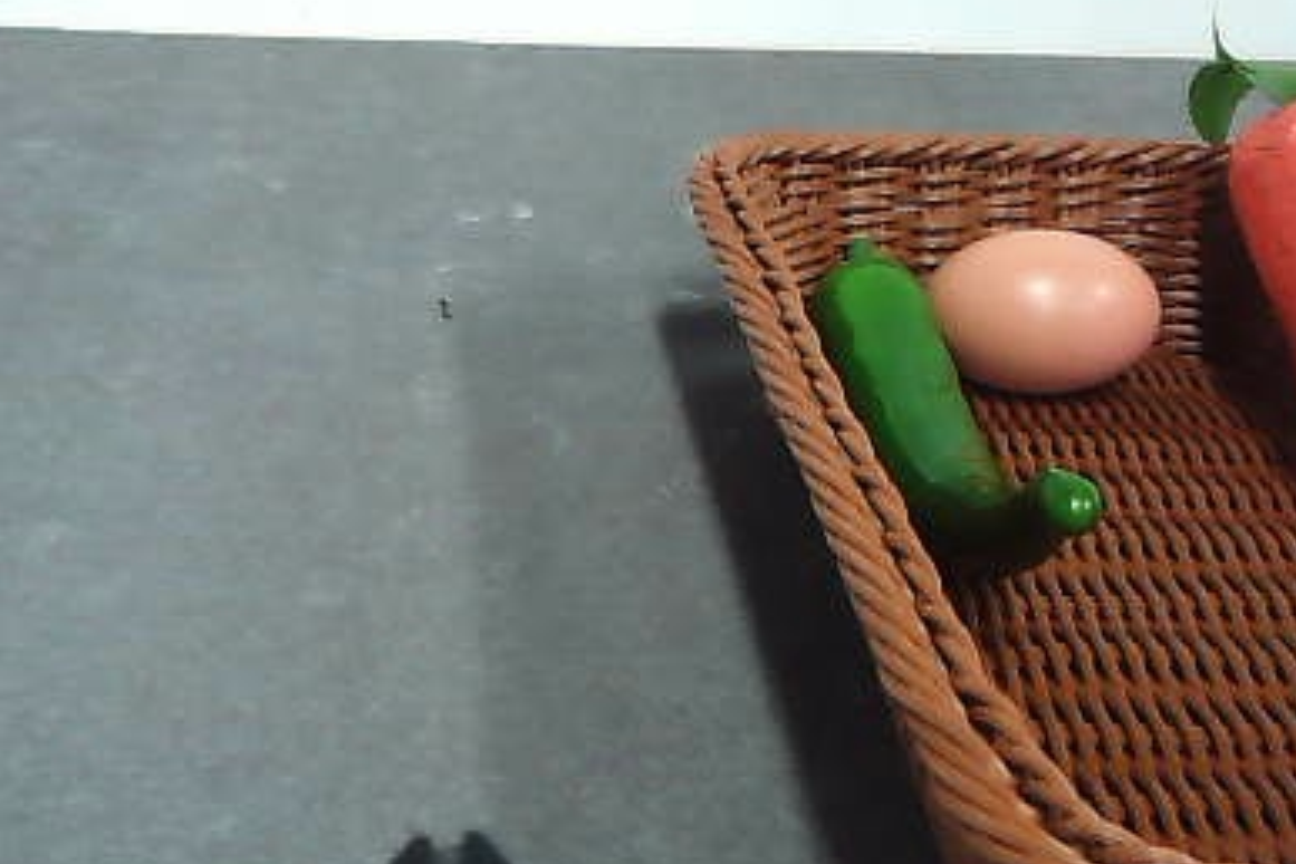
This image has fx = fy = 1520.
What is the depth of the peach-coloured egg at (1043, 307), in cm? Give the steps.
True size: about 4.4 cm
Edge pixels: (1043, 229), (1043, 393)
Apparent size = 393 - 229 = 164 px
Depth = focal length * true size / apparent size = 1520 * 4.4 / 164 = 40.8 cm
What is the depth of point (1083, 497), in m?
0.271
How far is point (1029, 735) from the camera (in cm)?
21.9
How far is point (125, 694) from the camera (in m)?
0.318
